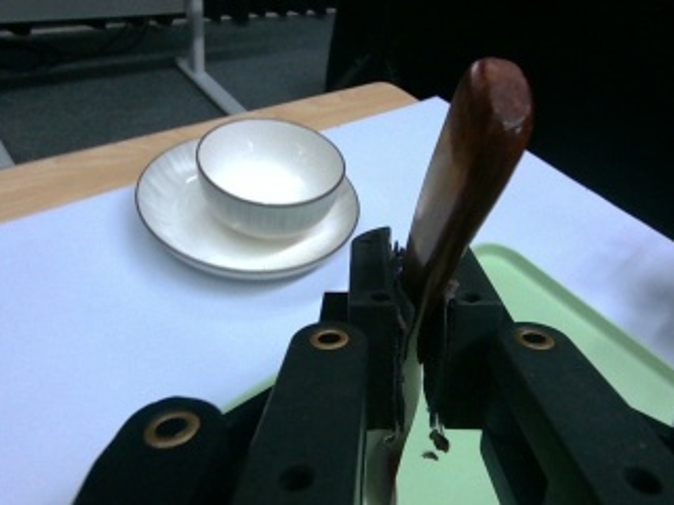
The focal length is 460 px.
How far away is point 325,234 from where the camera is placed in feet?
1.270

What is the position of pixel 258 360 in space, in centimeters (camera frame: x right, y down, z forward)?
(-5.3, 7.4, 31.5)

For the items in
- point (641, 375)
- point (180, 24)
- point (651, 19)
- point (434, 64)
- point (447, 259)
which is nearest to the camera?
point (447, 259)

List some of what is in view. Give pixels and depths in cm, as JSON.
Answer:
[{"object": "wooden spoon", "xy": [462, 179], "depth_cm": 6.4}]

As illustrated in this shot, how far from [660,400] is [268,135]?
0.386m

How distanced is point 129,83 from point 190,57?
244 mm

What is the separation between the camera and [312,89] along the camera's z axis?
1.965 meters

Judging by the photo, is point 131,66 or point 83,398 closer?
point 83,398

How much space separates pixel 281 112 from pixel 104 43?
173.3 cm

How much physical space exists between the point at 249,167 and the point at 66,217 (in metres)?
0.151

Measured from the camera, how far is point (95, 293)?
332 millimetres

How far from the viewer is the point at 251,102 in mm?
1800

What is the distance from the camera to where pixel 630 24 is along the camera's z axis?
85.1 centimetres

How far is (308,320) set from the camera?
34.6 cm

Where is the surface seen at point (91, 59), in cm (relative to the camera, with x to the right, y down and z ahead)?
(-94.8, -74.7, 181.5)

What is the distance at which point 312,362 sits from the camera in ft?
0.220

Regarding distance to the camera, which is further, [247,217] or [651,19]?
[651,19]

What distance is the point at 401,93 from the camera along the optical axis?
2.290 ft
